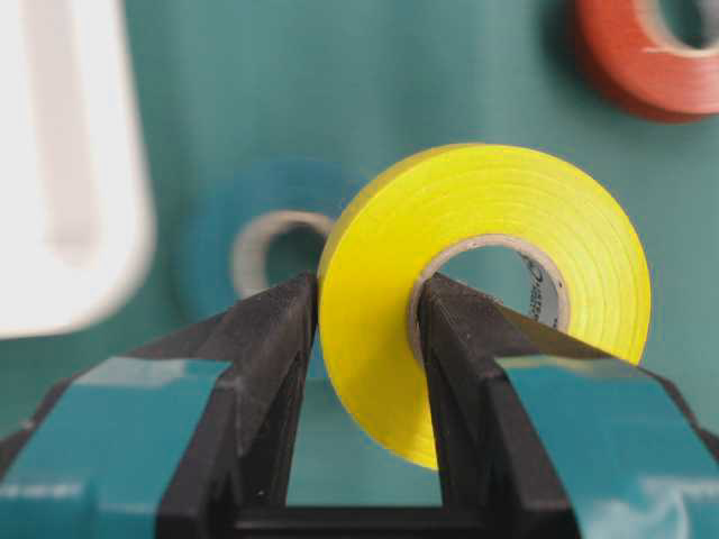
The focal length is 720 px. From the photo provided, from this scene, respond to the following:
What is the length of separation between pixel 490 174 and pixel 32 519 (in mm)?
103

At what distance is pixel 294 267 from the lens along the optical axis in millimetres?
249

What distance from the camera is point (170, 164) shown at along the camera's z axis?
24.7 cm

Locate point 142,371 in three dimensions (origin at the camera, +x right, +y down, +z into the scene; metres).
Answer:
(-0.027, 0.014, 0.095)

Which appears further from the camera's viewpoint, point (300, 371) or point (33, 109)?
point (33, 109)

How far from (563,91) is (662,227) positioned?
6.1cm

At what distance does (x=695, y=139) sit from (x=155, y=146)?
0.636ft

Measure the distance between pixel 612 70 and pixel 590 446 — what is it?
0.20 metres

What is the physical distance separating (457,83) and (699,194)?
0.319 feet

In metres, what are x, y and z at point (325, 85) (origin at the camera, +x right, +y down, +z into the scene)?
(-0.008, -0.063, 0.251)

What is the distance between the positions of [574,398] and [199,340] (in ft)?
0.19

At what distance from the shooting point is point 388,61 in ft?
0.83

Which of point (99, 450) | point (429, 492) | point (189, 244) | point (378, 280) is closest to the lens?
point (99, 450)

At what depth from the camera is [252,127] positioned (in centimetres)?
24.9

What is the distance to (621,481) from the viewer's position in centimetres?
6.9

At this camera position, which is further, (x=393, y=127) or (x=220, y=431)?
(x=393, y=127)

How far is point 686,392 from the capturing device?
25.7 centimetres

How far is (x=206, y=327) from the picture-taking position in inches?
4.63

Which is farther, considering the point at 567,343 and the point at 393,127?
the point at 393,127

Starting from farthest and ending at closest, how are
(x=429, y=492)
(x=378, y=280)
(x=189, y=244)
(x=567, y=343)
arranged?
(x=429, y=492) > (x=189, y=244) > (x=378, y=280) > (x=567, y=343)

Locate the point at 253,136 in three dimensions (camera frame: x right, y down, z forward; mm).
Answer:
(-33, -45, 249)

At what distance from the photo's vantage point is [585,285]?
0.481 ft

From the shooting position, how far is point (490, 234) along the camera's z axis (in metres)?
0.14
